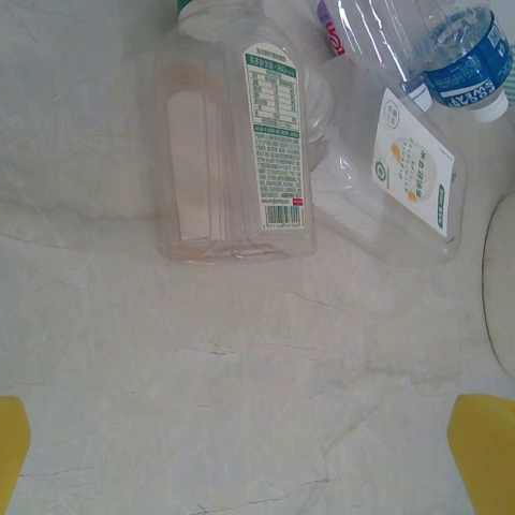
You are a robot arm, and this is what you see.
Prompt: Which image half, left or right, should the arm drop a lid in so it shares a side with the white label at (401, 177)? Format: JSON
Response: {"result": "right"}

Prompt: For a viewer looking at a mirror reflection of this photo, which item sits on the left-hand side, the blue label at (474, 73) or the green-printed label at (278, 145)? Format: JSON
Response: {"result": "the blue label"}

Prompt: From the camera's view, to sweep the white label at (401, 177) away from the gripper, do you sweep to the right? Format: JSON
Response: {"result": "yes"}

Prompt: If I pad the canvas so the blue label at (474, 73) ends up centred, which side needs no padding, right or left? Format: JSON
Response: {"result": "left"}

